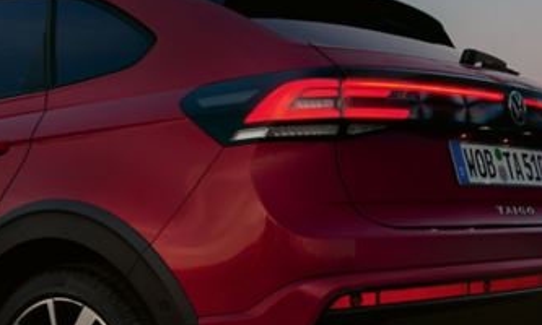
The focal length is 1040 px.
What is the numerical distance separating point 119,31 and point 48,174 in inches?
20.4

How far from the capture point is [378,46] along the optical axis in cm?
334

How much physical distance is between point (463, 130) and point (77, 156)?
120cm

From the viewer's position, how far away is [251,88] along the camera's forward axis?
3.01 meters

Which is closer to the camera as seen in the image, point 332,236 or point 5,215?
point 332,236

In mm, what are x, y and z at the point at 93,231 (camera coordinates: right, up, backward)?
(-517, -206, -3161)

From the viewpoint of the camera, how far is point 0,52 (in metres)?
3.89

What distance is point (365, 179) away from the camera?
3.03m

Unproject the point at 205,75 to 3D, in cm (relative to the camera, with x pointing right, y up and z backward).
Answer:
(-19, 25, -313)

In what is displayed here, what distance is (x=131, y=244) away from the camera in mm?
3072

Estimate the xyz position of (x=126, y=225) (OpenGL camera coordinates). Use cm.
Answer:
(-41, -18, -310)

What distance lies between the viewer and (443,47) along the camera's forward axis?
3771mm

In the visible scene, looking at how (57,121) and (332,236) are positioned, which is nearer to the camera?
(332,236)

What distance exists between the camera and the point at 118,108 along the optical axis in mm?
3257

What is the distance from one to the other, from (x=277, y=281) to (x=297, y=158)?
353 millimetres

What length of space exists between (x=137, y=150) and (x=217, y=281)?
49 cm

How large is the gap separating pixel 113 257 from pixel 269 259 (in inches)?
19.9

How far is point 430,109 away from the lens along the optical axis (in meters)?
3.19

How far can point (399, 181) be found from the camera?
3.09 meters

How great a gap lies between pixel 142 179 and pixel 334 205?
57 cm
